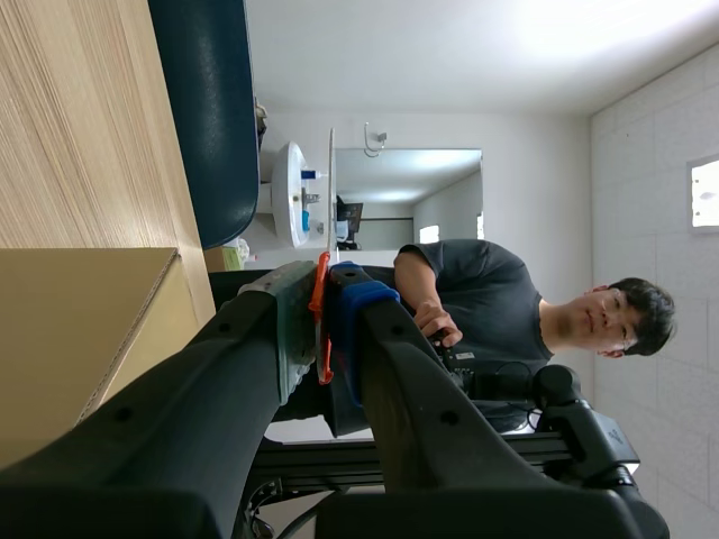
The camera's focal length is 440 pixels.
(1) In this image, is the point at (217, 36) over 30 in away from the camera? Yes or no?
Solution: No.
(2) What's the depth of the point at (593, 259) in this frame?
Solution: 108.1 in.
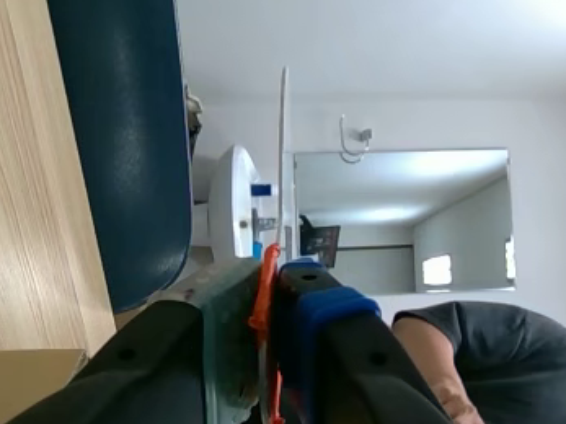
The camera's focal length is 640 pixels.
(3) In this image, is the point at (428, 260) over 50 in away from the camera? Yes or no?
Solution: Yes.
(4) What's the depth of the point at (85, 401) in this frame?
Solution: 3.1 in.
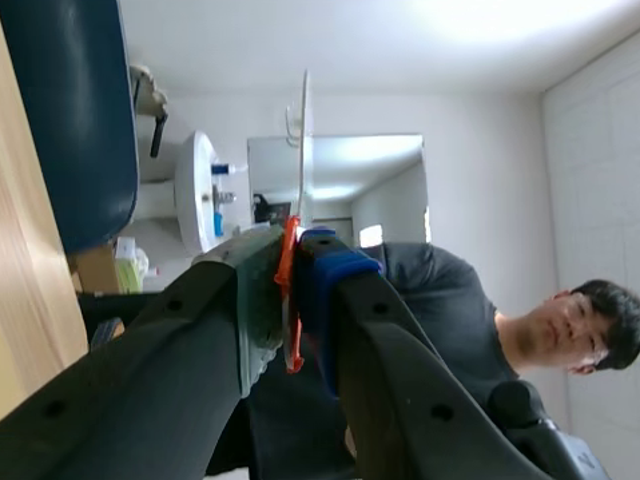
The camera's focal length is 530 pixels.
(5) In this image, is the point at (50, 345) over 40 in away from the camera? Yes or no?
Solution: No.
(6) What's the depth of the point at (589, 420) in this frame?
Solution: 102.3 in.
